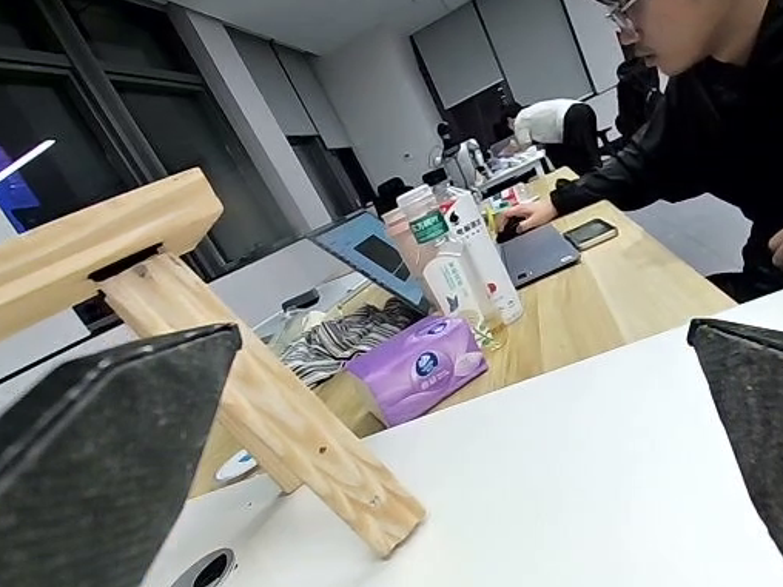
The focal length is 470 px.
**Estimate how far from the lens the bottle at (453, 284) is. Round it. Tell me briefly.**
Maybe 54 cm.

**For the purple tissue pack, is its width over 20 cm?**
No.

